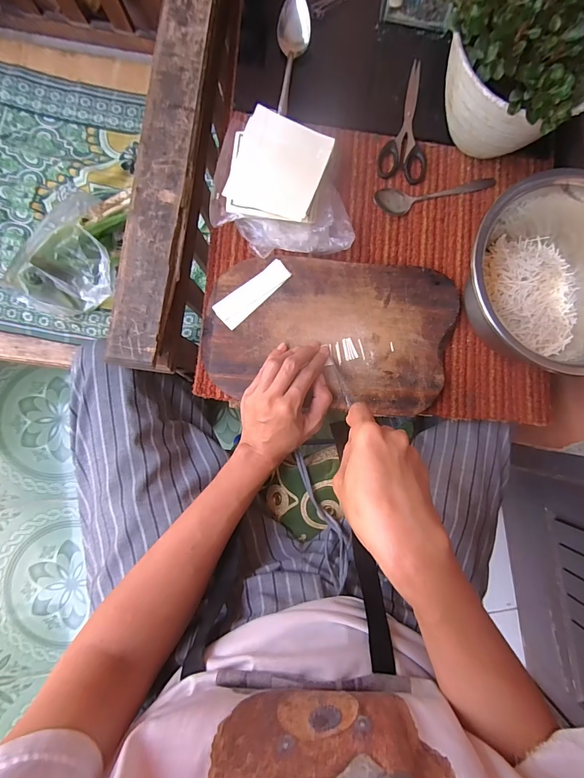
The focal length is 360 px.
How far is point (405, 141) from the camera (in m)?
0.474
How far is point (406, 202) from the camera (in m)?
0.473
